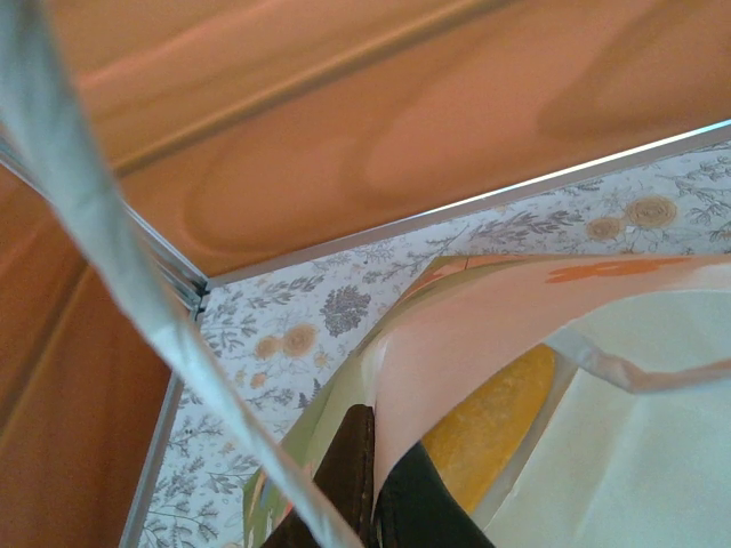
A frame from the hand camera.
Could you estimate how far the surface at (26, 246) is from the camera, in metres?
0.46
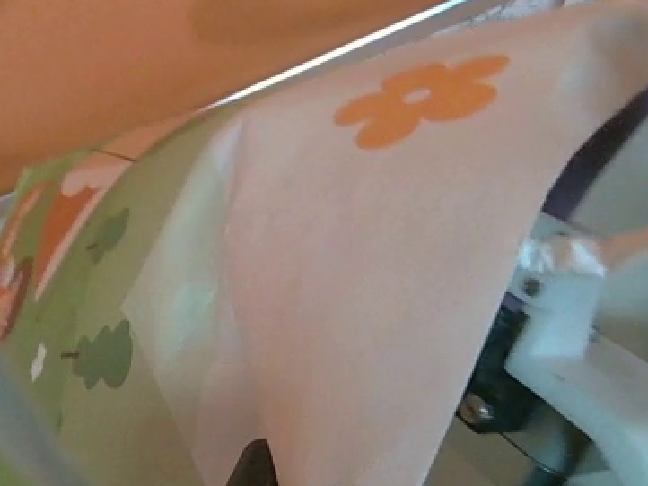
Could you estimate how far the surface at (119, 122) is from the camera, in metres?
0.51
